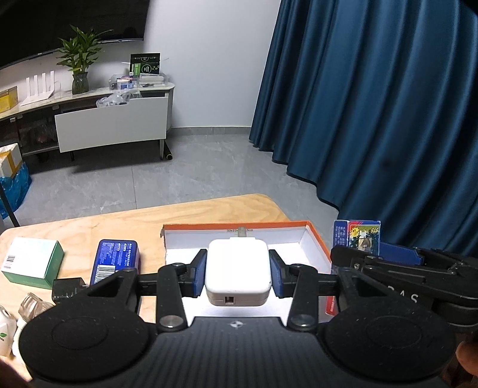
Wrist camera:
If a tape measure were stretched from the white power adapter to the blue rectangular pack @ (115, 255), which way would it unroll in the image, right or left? Left
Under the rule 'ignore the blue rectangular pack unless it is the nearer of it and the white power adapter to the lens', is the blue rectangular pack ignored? Yes
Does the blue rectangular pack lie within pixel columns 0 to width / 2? Yes
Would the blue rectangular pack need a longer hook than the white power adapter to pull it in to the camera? Yes
